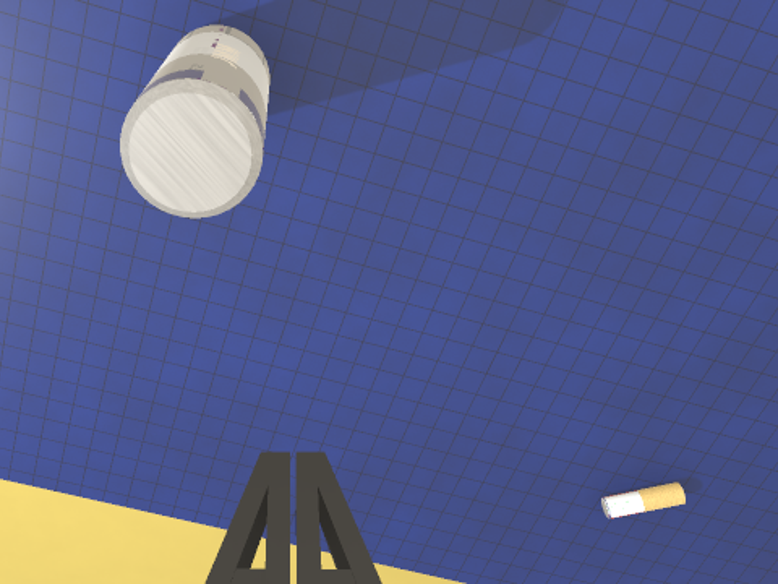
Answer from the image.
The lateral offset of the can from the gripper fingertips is 33 mm left.
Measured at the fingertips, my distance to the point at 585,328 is 409 mm.
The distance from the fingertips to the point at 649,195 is 392 mm.
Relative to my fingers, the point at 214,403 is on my left.
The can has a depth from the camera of 278 mm.
